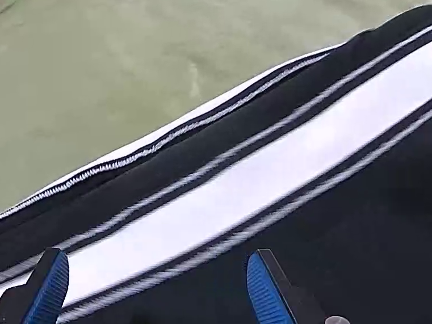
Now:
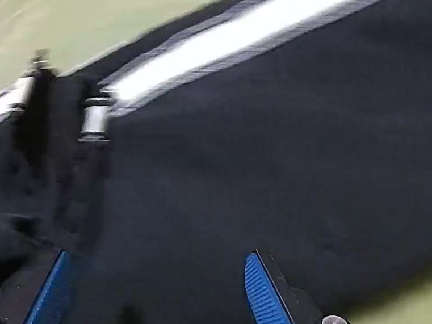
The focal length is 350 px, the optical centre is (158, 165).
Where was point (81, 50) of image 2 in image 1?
[3, 168]
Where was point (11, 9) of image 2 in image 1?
out of view
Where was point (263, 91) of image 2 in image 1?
hidden
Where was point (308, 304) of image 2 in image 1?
on the gripper
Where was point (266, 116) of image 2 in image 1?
out of view
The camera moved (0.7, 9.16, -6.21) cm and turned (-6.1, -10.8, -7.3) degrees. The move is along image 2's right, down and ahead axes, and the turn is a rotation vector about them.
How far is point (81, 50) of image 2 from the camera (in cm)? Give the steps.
Match in image 1: (3, 168)
Lens distortion: too large to triangulate
Depth ≈ 39.8 cm
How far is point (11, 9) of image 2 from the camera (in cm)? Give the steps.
Match in image 1: out of view, so can't triangulate
Depth ≈ 74.8 cm
